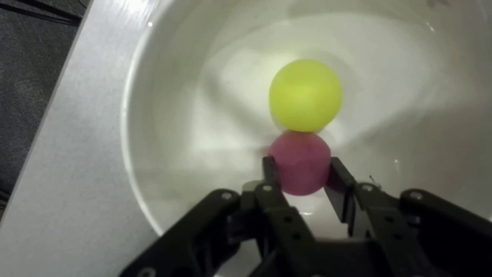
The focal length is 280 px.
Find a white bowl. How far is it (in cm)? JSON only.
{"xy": [405, 49], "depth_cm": 14.9}
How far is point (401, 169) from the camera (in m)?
0.171
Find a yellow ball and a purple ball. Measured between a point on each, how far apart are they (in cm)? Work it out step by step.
Yellow ball: pixel (306, 87), depth ≈ 13.8 cm
Purple ball: pixel (300, 150), depth ≈ 15.8 cm
Difference across the image ≈ 3.2 cm
Depth difference = 15.8 − 13.8 = 2.0 cm
Total distance = √(difference across the image² + depth difference²) = √(3.2² + 2.0²) = 3.8 cm
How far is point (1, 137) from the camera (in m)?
1.049
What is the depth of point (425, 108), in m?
0.159
